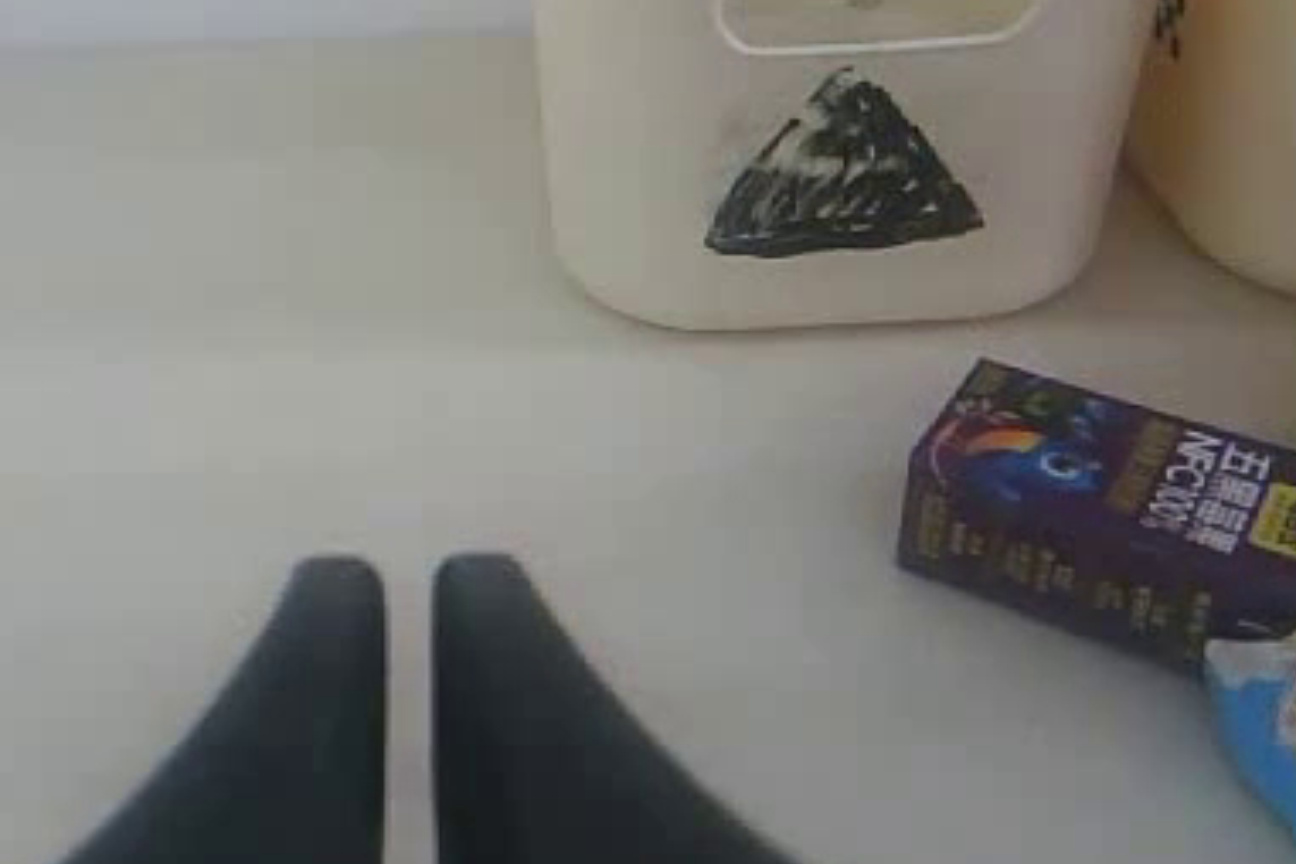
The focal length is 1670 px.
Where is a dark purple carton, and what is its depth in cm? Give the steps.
Location: (1151, 532)
Edge pixels: (1094, 635), (1162, 414)
Apparent size = √((1162 - 1094)² + (635 - 414)²) = 231 px
Physical size ≈ 5.4 cm
Depth = focal length · physical size / apparent size = 1670 · 5.4 / 231 = 39.0 cm
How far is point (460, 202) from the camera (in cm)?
57.3
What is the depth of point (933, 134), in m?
0.440
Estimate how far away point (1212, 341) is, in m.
0.468
